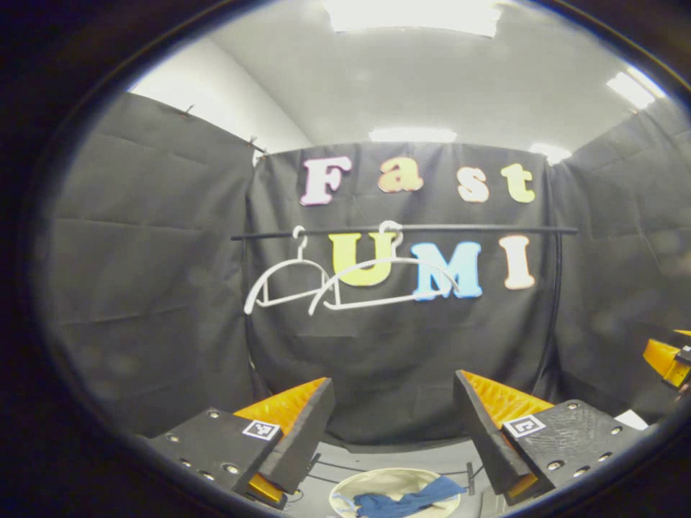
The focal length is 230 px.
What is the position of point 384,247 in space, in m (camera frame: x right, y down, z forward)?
(0.188, -0.063, 1.116)

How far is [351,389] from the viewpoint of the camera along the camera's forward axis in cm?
103.0

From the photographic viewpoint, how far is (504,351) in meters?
0.878

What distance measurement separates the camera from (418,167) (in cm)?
112.2

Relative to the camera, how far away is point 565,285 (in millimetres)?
725

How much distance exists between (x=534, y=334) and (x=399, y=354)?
2.469 ft

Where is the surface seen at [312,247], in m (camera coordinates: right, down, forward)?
(-0.178, -0.066, 1.202)

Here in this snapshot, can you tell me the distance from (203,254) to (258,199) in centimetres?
49.0

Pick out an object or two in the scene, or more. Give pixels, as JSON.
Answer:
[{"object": "laundry hamper", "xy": [392, 477]}, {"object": "rail", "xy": [507, 229]}]

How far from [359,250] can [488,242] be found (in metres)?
0.658

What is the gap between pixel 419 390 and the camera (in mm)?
950

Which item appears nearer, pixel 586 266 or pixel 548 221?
pixel 586 266

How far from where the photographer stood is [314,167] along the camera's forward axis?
123.8 centimetres

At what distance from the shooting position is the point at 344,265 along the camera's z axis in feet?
3.798

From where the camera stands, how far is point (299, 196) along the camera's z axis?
1.253 meters

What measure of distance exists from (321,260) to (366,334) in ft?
1.571

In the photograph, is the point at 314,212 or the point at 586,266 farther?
the point at 314,212
